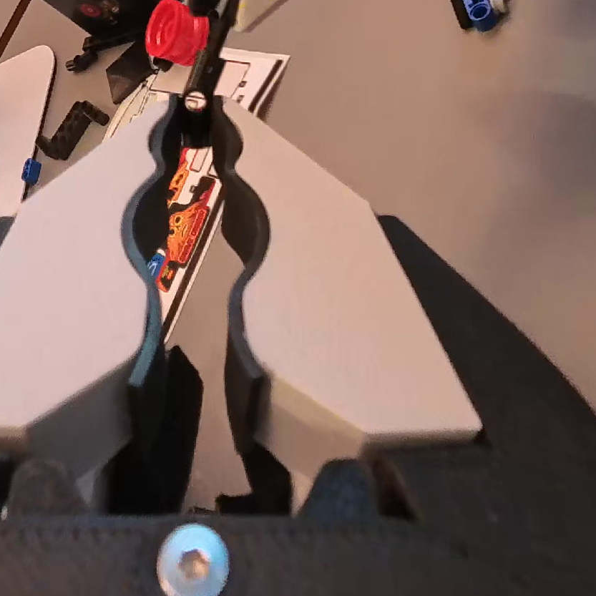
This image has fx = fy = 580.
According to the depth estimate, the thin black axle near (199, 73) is 13 centimeters from the camera.
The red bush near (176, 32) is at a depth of 26 centimeters.
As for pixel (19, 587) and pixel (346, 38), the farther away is pixel (346, 38).
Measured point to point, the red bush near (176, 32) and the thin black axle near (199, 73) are 16 centimeters apart.
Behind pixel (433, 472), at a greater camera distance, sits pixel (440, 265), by 2 centimeters.
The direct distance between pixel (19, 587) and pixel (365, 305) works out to 5 centimeters.
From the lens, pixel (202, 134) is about 13 centimeters away.
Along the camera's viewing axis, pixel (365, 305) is 8 centimeters out.
